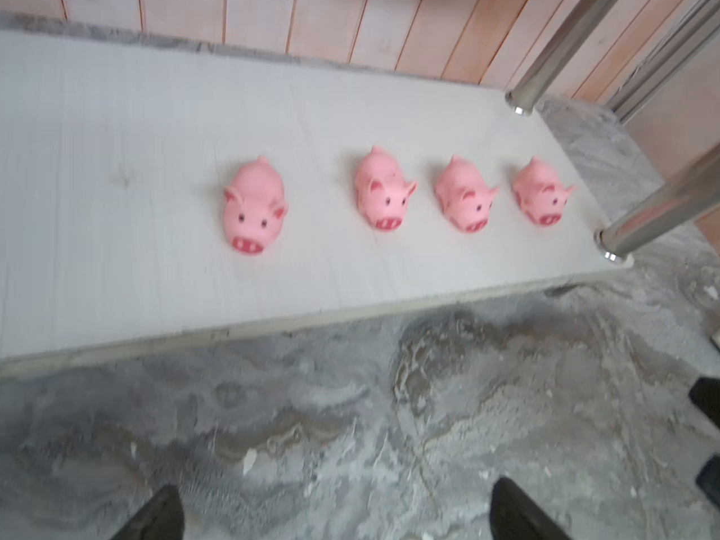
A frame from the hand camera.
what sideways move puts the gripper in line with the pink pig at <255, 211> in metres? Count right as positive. -0.041
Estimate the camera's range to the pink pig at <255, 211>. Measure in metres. 0.187
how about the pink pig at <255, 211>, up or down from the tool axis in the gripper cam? up
